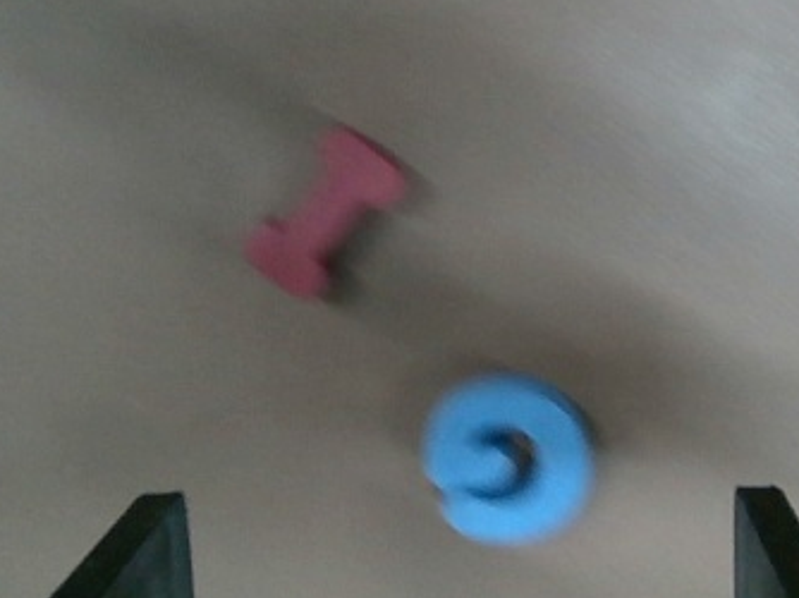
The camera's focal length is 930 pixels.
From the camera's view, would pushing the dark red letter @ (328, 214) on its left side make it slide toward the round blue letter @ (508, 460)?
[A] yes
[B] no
A
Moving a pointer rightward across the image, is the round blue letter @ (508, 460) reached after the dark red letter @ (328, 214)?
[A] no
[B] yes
B
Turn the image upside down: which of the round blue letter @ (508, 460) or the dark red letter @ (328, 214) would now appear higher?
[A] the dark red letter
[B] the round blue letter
B
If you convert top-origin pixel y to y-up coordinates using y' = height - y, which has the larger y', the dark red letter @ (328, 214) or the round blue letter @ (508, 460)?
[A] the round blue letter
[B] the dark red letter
B
